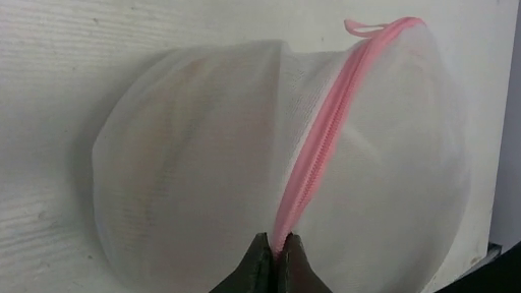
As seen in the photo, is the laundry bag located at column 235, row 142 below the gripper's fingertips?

No.

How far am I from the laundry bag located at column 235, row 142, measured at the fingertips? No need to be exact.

It's 9 cm.

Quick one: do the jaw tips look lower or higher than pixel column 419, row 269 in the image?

The jaw tips are higher in the image.

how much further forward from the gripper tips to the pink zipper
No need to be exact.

Still 2 cm.

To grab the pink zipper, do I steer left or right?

Easy: right.

